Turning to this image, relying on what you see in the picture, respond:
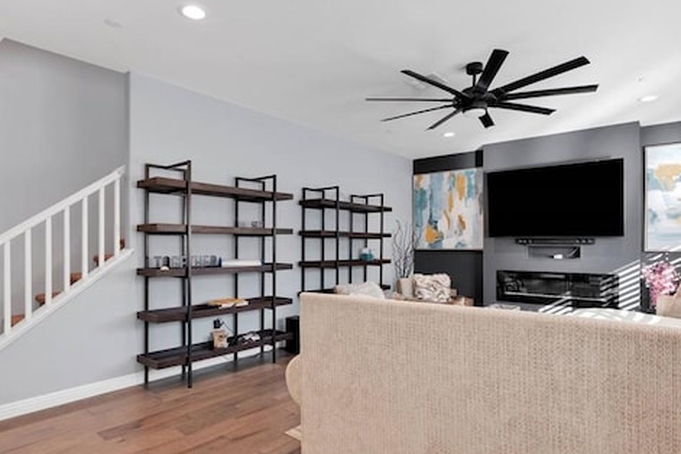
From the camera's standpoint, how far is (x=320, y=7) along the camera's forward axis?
8.55ft

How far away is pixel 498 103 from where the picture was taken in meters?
3.36

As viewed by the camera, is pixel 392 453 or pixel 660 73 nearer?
pixel 392 453

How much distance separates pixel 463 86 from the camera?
3797mm

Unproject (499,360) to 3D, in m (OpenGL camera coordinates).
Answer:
(0.48, -0.40, -1.27)

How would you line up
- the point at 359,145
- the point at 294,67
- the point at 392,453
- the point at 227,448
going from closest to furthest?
1. the point at 392,453
2. the point at 227,448
3. the point at 294,67
4. the point at 359,145

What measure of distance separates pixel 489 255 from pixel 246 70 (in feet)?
13.6

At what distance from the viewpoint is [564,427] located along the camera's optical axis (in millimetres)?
1159

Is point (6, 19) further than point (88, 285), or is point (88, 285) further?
point (88, 285)

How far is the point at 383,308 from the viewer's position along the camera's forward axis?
1.55 meters

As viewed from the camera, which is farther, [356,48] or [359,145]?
[359,145]

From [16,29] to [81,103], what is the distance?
1.54 metres

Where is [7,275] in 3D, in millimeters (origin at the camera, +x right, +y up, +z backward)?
(-2180, -321, -2842)

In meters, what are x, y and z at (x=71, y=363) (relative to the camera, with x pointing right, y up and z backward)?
(-1.96, -1.00, -3.13)

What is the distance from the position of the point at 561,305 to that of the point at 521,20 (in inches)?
156

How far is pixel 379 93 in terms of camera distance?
403 centimetres

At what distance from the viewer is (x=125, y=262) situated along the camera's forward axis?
11.4 ft

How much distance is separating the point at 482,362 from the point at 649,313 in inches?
185

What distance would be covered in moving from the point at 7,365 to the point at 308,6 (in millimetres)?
2998

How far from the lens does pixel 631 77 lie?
3.63 meters

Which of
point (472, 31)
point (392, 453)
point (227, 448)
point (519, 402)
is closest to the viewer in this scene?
point (519, 402)

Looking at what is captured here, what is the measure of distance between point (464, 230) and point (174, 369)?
4401 millimetres

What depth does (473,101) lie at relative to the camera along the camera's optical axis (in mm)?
3282
